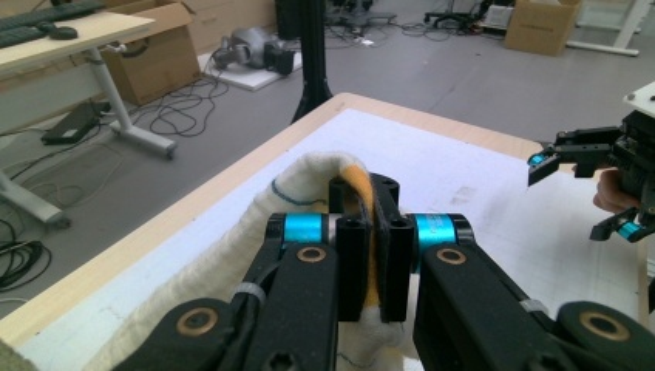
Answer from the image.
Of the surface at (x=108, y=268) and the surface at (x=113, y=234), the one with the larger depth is the surface at (x=113, y=234).
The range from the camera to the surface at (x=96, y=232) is 133 cm.
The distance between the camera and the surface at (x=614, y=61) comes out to 258 cm.
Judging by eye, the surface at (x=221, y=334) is 5 cm from the camera.
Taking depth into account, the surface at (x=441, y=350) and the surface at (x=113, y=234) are 153 cm apart.
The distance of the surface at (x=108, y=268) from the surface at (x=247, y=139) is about 147 cm.
